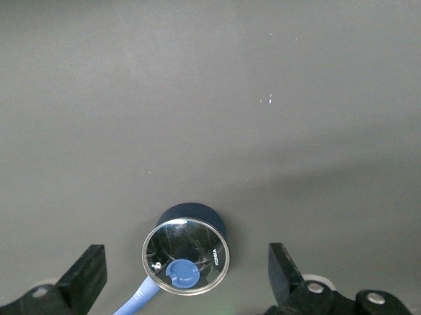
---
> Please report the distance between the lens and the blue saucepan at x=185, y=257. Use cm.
~52.9cm
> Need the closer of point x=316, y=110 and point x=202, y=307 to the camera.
point x=316, y=110
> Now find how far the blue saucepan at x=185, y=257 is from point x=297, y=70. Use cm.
~41.4cm
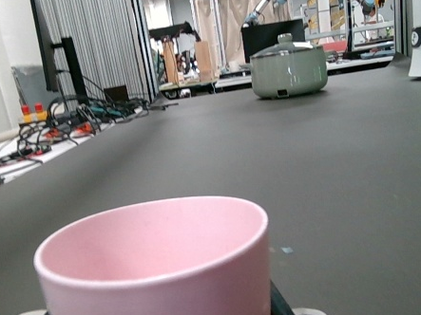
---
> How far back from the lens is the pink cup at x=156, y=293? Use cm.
~8.8cm
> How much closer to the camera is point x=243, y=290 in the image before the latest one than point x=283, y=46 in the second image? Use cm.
50.8cm
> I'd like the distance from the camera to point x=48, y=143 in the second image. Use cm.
~103.2cm
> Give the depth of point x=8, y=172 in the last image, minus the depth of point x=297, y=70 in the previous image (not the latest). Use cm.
20.8cm
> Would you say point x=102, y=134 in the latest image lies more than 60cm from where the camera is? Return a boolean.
true
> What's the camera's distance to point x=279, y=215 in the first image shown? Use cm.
~60.5cm
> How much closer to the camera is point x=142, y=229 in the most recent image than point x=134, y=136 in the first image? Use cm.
42.4cm
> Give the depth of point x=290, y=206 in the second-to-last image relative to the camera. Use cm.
~59.9cm
